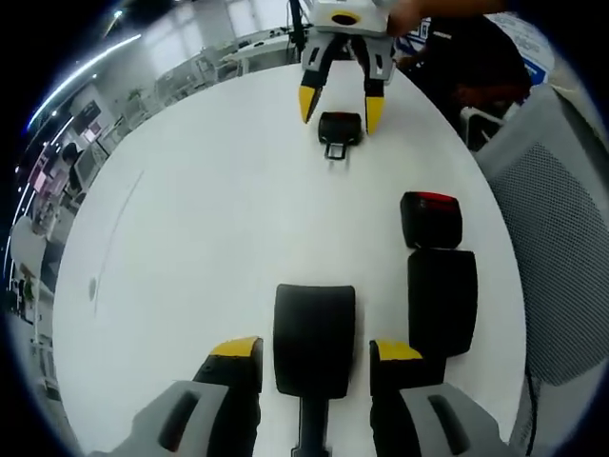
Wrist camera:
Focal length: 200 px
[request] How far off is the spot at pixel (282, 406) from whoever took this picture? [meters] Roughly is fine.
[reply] around 0.11 m
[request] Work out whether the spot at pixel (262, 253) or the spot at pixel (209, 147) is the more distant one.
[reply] the spot at pixel (209, 147)
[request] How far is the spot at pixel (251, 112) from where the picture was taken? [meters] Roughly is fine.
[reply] around 0.29 m
